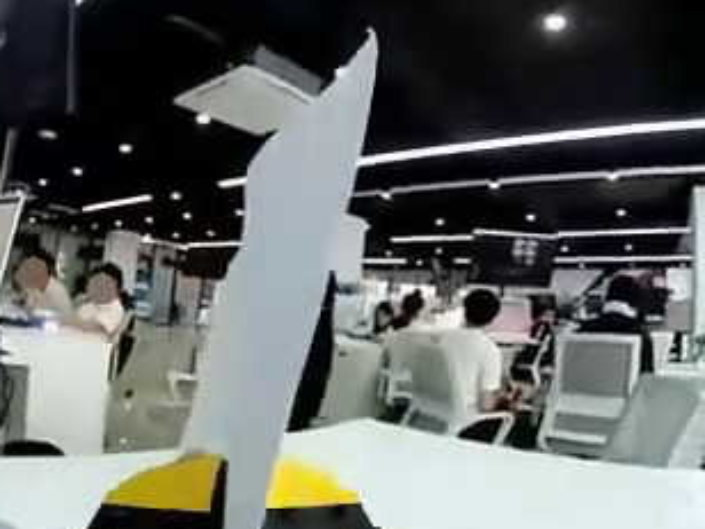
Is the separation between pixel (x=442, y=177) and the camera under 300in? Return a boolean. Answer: True
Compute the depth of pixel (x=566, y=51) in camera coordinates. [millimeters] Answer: 3044mm.
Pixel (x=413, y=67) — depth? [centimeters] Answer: 345.0cm.
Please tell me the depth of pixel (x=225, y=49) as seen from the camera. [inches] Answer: 124.0in.
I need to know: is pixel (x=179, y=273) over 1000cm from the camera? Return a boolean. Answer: False
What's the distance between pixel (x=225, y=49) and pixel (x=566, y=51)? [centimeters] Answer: 251.9cm.
